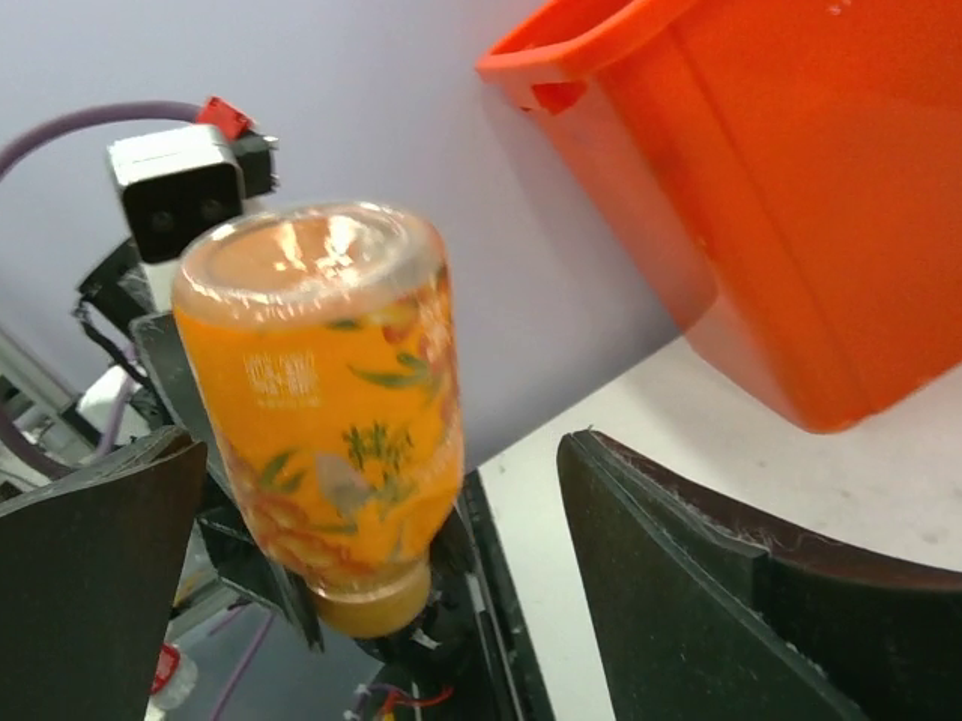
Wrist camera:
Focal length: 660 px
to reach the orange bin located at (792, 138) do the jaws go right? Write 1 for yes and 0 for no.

1

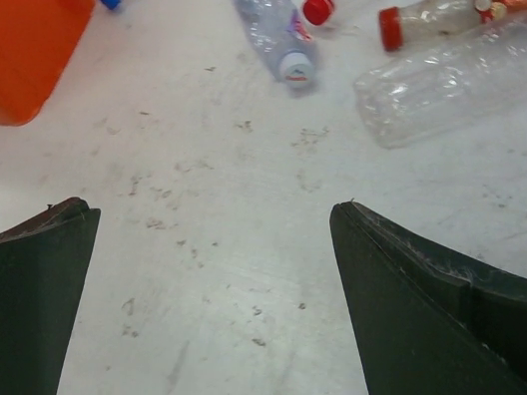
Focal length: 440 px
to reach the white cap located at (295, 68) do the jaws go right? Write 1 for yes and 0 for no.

1

